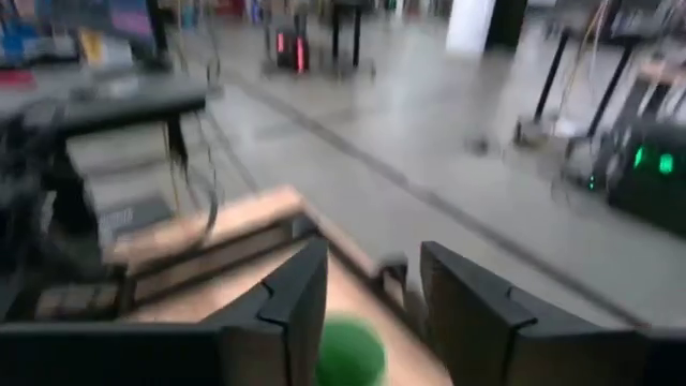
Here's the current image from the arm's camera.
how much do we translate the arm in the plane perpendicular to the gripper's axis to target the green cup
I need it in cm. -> left 0.5, then down 19.1
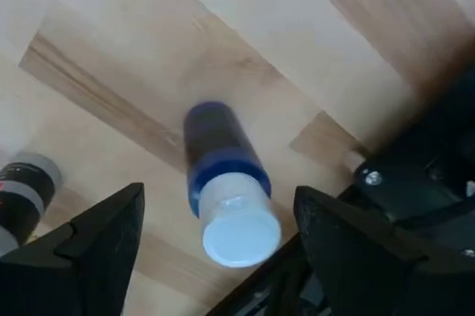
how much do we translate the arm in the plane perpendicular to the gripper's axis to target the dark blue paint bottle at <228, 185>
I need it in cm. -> right 0.2, then up 0.4
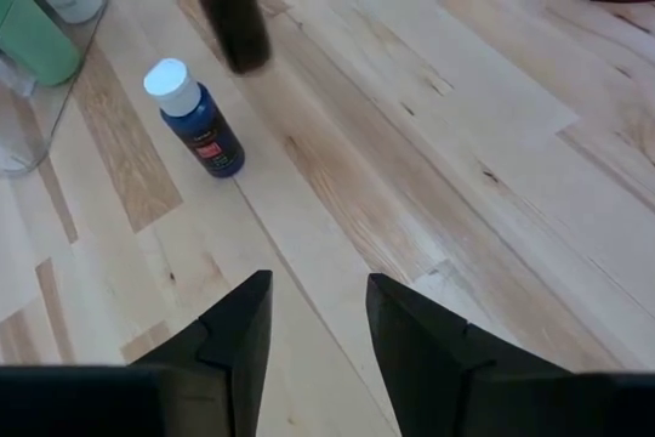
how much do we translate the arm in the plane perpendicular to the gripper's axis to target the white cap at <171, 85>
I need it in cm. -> left 7.5, then up 4.9
